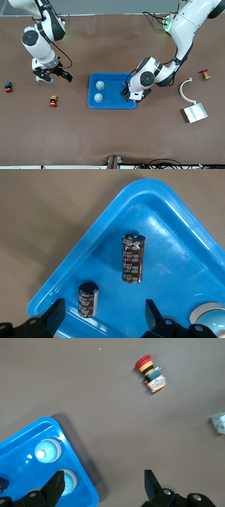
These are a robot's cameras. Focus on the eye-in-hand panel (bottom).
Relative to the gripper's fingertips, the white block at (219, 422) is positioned 23.9 centimeters to the right, 4.5 centimeters up and 12.6 centimeters forward.
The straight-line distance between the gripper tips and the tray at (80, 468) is 18.8 centimeters.
